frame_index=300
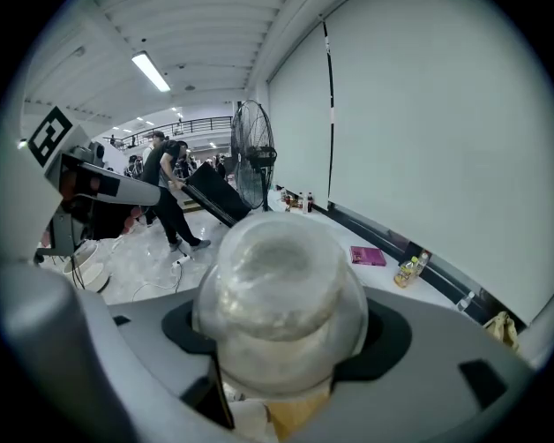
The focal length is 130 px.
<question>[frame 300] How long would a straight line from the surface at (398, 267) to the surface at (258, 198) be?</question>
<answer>It comes to 115.9 centimetres.</answer>
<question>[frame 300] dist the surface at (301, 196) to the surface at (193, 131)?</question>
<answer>About 735.8 centimetres apart.</answer>
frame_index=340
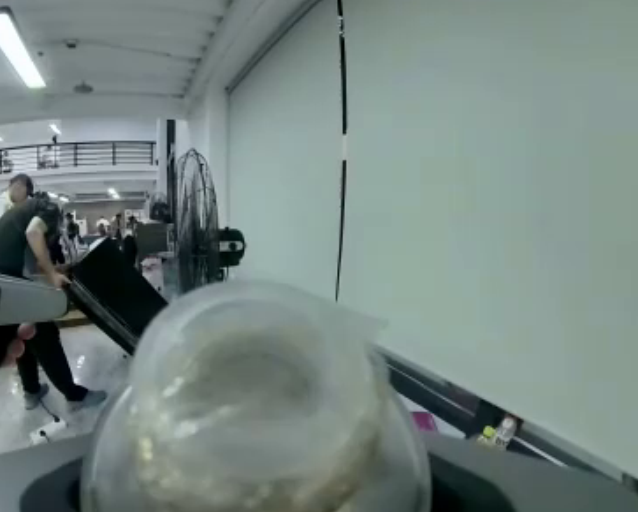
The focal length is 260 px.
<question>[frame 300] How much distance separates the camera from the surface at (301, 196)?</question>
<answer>The camera is 157.3 centimetres from the surface at (301, 196).</answer>
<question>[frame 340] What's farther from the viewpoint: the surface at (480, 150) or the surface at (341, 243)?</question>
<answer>The surface at (341, 243) is deeper.</answer>
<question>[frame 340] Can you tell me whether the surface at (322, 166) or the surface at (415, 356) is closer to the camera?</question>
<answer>The surface at (415, 356), it seems.</answer>
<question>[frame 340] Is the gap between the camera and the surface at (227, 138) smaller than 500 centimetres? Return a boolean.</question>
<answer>True</answer>
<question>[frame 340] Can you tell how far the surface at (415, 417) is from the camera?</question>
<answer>I'd estimate 98.3 centimetres.</answer>
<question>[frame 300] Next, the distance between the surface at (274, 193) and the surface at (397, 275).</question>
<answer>It's about 215.8 centimetres.</answer>
